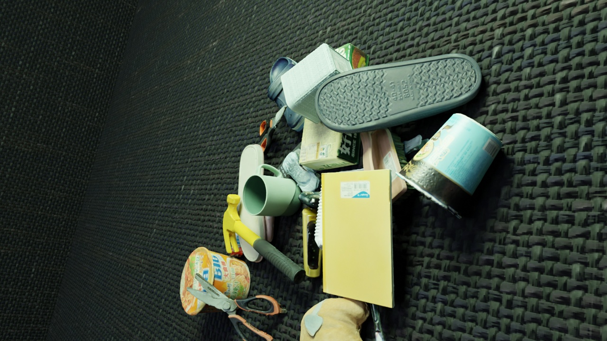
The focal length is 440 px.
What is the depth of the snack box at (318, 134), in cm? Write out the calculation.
Opposite edges: (340, 46), (330, 169)
True span ≈ 25.0 cm
Span in pixels = sqrt((340 - 330)^2 + (169 - 46)^2) = 123 px
Distance from the camera = focal length * true span / span in pixels = 440 * 25.0 / 123 = 89.4 cm
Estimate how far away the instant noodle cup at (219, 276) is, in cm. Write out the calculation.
Opposite edges: (180, 282), (250, 282)
True span ≈ 16.3 cm
Span in pixels = 250 - 180 = 70 px
Distance from the camera = focal length * true span / span in pixels = 440 * 16.3 / 70 = 102.5 cm
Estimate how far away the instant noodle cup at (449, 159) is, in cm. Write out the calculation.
Opposite edges: (477, 121), (427, 197)
True span ≈ 12.9 cm
Span in pixels = sqrt((477 - 427)^2 + (197 - 121)^2) = 91 px
Distance from the camera = focal length * true span / span in pixels = 440 * 12.9 / 91 = 62.4 cm
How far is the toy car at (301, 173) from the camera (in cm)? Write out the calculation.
Opposite edges: (287, 154), (315, 190)
True span ≈ 9.7 cm
Span in pixels = sqrt((315 - 287)^2 + (190 - 154)^2) = 46 px
Distance from the camera = focal length * true span / span in pixels = 440 * 9.7 / 46 = 92.8 cm
